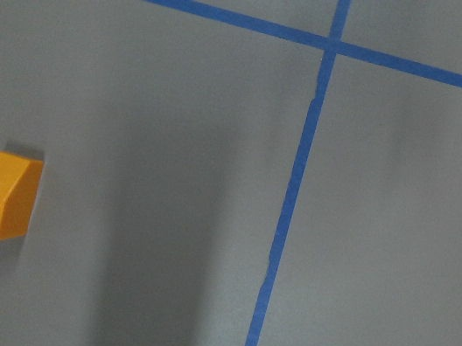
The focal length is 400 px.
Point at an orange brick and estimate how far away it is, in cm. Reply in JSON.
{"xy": [16, 205], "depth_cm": 31.1}
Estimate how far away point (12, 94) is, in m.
0.327
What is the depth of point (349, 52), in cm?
32.6
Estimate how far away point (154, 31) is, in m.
0.323
